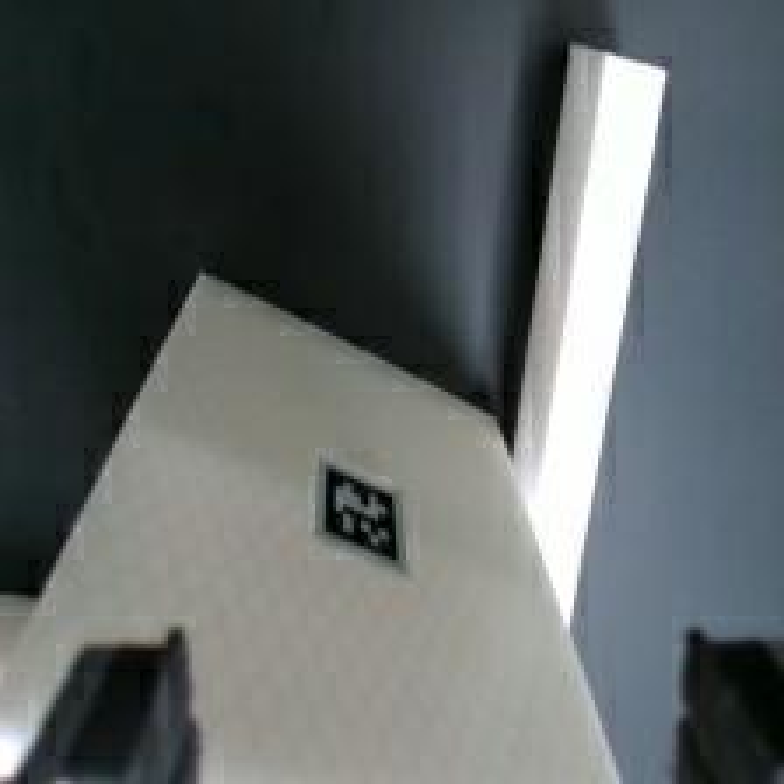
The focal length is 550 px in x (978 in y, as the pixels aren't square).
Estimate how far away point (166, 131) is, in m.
0.19
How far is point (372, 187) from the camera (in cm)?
20.4
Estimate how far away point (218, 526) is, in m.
0.12
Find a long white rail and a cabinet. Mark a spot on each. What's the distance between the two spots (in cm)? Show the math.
Long white rail: pixel (596, 246), depth ~ 18.5 cm
Cabinet: pixel (351, 526), depth ~ 13.9 cm
Gap in the image plane ~ 9.0 cm
Depth gap = 18.5 - 13.9 = 4.6 cm
Straight-line distance = sqrt(gap in the image plane**2 + depth gap**2) = sqrt(9.0**2 + 4.6**2) = 10.1 cm
